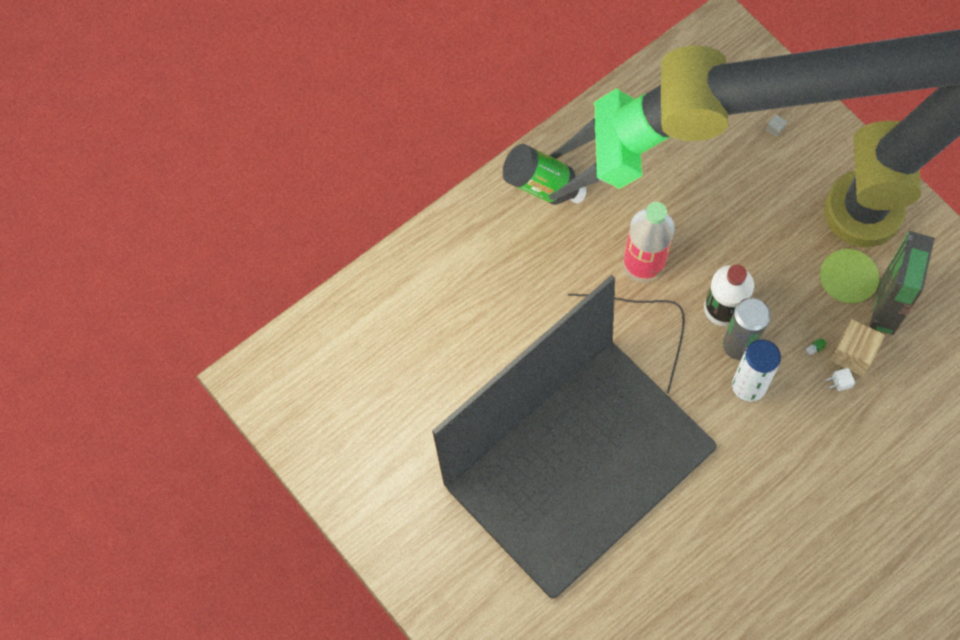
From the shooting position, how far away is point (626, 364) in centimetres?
253.1

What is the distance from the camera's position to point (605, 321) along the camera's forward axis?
245.4 centimetres

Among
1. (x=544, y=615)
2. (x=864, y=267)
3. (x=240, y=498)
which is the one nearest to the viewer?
(x=544, y=615)

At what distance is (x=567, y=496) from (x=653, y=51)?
0.793 m

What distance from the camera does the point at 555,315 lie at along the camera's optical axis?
8.444 ft

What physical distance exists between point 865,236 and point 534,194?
528 millimetres

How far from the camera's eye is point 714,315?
2.548 meters

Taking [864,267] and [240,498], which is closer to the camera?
[864,267]

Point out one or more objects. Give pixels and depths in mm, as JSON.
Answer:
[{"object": "block", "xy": [776, 125], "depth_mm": 2679}, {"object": "can", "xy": [756, 370], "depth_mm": 2402}]

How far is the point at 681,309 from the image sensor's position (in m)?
2.575

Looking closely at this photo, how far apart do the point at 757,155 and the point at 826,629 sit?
77.8 cm

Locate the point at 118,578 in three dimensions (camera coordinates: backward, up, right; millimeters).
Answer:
(-3325, -523, -731)

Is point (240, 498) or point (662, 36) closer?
point (662, 36)

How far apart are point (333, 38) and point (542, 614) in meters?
1.831

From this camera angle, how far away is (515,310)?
257.6 cm

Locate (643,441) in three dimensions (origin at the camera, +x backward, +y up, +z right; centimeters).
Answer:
(-248.4, -18.4, 24.7)

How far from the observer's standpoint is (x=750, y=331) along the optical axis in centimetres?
243.2

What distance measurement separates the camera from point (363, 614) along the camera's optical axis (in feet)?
10.832
